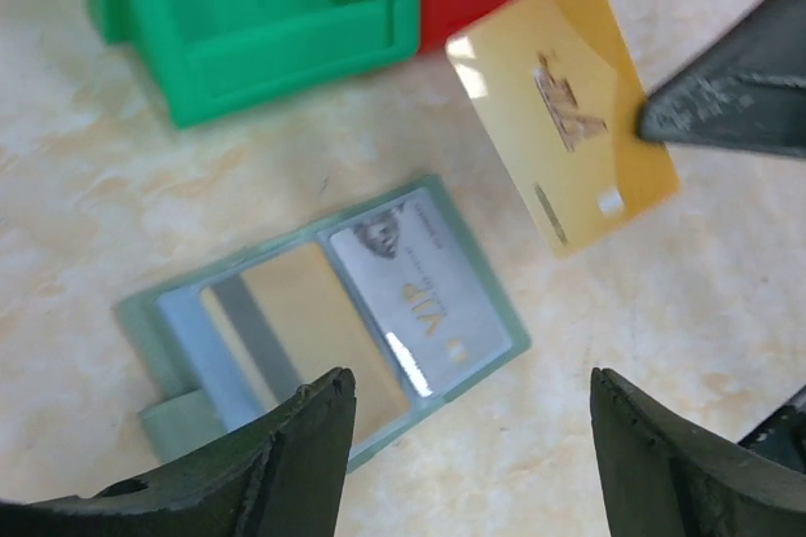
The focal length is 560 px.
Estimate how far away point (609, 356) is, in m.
0.33
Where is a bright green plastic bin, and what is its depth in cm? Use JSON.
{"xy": [234, 52], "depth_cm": 21.0}
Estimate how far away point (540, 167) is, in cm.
19.2
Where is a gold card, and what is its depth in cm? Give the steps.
Position in the image: (544, 64)
Opposite edges: (498, 150), (639, 78)
Apparent span = √((639 − 498)² + (150 − 78)²) = 158 px
Actual span ≈ 5.4 cm
Distance from the camera = focal length × actual span ÷ apparent span = 560 × 5.4 ÷ 158 = 19.1 cm
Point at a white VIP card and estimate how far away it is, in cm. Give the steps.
Position in the image: (399, 251)
Opposite edges: (374, 210), (471, 375)
Apparent span = √((471 − 374)² + (375 − 210)²) = 191 px
Actual span ≈ 9.2 cm
Distance from the camera = focal length × actual span ÷ apparent span = 560 × 9.2 ÷ 191 = 27.0 cm
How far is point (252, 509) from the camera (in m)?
0.08
